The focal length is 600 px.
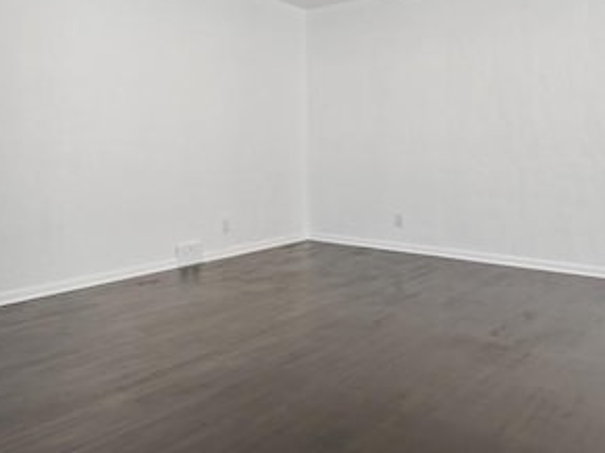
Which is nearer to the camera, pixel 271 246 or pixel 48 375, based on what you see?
pixel 48 375

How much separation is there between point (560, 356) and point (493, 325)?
0.56 metres

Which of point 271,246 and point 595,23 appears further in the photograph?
point 271,246

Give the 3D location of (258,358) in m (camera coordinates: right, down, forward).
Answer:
(-0.23, 0.65, 3.19)

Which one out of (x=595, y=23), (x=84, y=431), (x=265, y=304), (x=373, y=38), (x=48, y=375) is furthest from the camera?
(x=373, y=38)

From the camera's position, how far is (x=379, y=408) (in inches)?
104

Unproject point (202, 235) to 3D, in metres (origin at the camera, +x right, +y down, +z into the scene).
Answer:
(-0.94, 0.06, 5.66)

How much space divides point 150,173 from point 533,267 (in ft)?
11.3

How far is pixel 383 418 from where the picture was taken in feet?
8.36

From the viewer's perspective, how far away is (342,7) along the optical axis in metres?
6.46

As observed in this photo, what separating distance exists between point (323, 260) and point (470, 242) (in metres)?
1.42

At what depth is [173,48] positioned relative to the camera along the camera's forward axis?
5.16 m

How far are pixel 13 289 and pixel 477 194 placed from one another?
4.05 metres

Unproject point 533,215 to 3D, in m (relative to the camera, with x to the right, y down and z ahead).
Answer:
(2.03, -0.13, 5.50)

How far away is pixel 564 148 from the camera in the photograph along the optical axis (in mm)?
5280

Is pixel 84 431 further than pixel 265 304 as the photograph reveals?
No

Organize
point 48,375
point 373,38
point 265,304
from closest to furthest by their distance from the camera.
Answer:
point 48,375
point 265,304
point 373,38

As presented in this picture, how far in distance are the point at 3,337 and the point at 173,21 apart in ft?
9.93

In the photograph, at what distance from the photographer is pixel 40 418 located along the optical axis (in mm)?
2493

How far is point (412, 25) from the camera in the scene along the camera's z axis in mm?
5985

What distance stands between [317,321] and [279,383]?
1.01 meters

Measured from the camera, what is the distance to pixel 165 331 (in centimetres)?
362

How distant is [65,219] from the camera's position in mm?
4457
